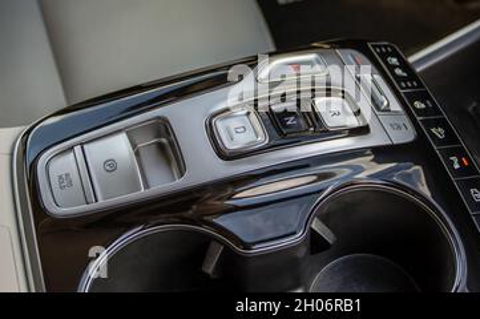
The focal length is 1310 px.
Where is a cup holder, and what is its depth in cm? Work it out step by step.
Pixel: (311, 262)
Edge pixels: (88, 270), (458, 241)
Apparent span = sqrt((458 - 88)^2 + (270 - 241)^2) = 371 px
Actual span: about 17.6 cm
Depth = focal length * actual span / apparent span = 1310 * 17.6 / 371 = 62.1 cm
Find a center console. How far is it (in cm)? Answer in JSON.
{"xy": [266, 185], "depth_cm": 60.5}
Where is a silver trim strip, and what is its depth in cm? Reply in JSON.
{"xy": [470, 32], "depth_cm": 71.6}
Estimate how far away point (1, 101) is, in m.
0.687
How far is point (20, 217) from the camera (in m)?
0.586
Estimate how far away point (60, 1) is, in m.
0.763
